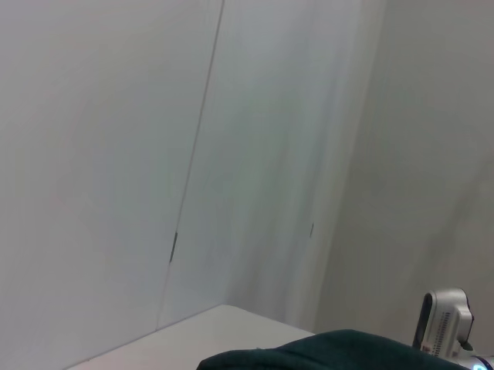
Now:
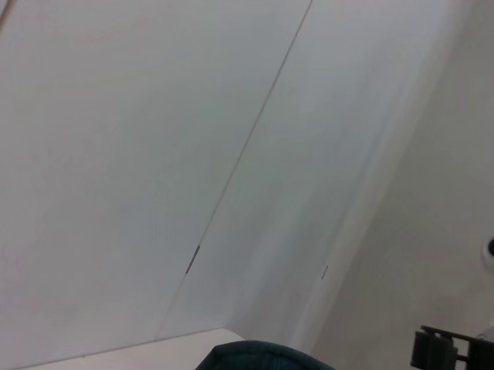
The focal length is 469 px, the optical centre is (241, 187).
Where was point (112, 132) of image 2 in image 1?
[58, 146]
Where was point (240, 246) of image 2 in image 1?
[218, 224]
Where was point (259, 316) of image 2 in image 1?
[256, 285]
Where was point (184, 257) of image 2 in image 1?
[164, 247]
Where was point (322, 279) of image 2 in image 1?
[310, 237]
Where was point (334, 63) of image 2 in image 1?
[268, 29]
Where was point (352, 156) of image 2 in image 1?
[310, 114]
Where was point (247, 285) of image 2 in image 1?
[235, 259]
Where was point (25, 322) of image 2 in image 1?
[22, 340]
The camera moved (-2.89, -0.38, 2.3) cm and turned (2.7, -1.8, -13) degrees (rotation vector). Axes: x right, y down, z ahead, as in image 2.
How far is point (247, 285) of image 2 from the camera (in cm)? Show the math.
In image 1: (235, 259)
Lens distortion: small
Corrected for the turn = (235, 259) rotated by (-2.7, 1.8, 13) degrees = (231, 280)
Disparity in x = 231 - 247 = -16 px
Pixels from centre = 231 - 241 = -10 px
Depth = (focal length × move right - pixels from centre × move ahead) / disparity = (469 × (-2.89) - (-10) × 2.3) / (-16) = (-1355.41 - (-23)) / (-16) = -1332.41 / (-16) = 83.3 cm
